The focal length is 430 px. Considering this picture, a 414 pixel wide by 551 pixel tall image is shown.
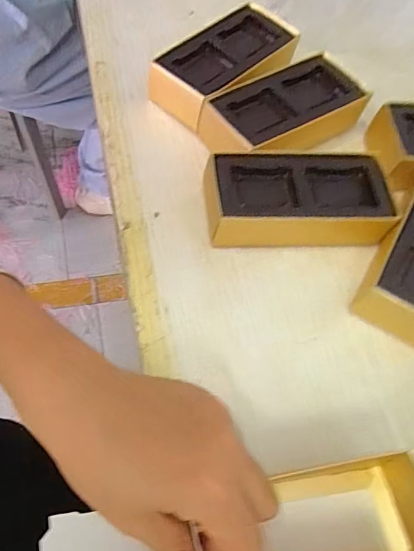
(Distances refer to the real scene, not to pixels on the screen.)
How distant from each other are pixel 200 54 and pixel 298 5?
0.106 meters

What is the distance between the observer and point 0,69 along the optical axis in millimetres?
669

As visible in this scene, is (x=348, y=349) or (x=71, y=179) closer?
(x=348, y=349)

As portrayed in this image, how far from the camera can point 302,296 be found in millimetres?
292

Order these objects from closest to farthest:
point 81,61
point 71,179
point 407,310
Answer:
1. point 407,310
2. point 81,61
3. point 71,179

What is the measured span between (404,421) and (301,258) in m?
0.117

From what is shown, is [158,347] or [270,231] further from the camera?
[270,231]

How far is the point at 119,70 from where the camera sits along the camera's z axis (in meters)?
0.373

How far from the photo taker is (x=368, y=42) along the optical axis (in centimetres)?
40.4

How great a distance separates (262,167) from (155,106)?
11.1 cm

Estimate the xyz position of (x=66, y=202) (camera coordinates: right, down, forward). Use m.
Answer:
(-0.403, -0.201, 1.185)

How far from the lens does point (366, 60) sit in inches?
16.32

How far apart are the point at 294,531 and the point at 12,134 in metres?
1.352

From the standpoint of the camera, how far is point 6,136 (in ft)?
4.138

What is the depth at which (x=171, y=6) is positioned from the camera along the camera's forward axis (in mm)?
416

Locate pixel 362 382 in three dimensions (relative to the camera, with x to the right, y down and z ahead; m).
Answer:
(0.089, 0.065, 0.267)

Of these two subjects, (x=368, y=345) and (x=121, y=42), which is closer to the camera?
(x=368, y=345)

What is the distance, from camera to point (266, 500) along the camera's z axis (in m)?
0.184

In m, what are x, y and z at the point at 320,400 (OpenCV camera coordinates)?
(0.063, 0.074, 0.256)

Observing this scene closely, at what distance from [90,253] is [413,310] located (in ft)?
3.172

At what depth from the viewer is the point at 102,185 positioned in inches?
42.67

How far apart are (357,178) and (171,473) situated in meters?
0.235

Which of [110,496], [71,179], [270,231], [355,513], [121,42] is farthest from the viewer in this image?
[71,179]
